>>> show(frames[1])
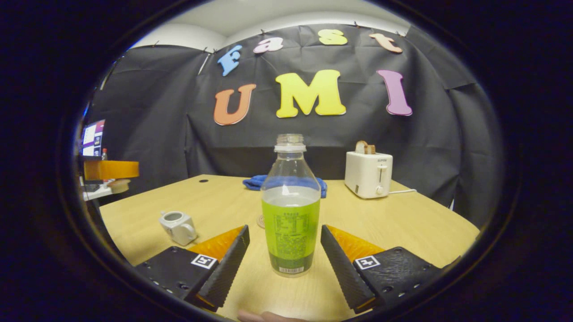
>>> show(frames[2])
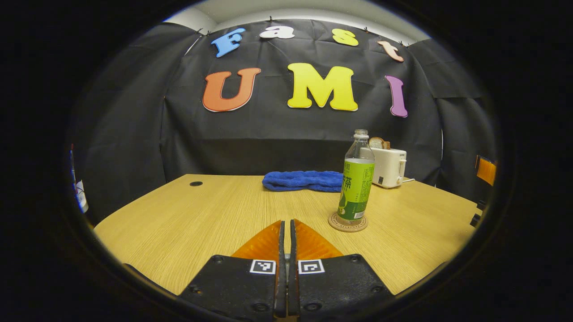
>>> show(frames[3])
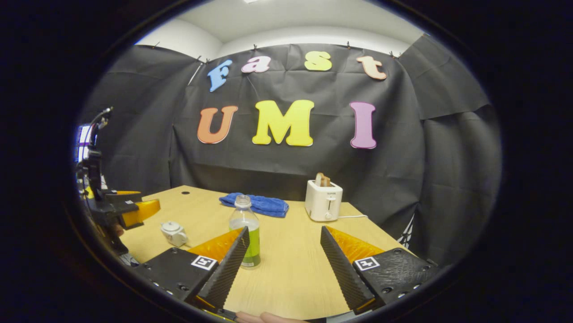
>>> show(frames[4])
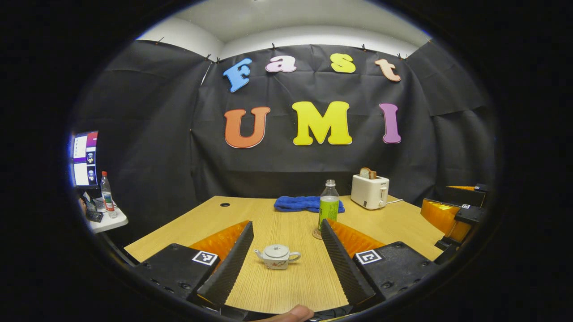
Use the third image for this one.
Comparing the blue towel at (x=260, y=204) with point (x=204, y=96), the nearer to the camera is the blue towel at (x=260, y=204).
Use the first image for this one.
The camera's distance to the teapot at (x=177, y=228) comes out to 17 cm.
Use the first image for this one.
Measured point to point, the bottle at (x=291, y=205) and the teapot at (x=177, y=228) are 22 cm apart.
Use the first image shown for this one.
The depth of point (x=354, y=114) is 59 cm.
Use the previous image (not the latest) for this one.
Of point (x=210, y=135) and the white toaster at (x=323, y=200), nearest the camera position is the white toaster at (x=323, y=200).
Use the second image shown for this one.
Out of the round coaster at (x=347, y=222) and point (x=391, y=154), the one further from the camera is point (x=391, y=154).
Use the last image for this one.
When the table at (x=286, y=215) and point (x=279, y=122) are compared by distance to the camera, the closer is the table at (x=286, y=215).
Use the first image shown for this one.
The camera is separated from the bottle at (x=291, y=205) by 12 cm.
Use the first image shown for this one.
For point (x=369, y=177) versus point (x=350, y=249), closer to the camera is point (x=350, y=249).
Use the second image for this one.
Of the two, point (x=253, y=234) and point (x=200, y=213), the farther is point (x=200, y=213).
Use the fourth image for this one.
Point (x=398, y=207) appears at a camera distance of 51 cm.
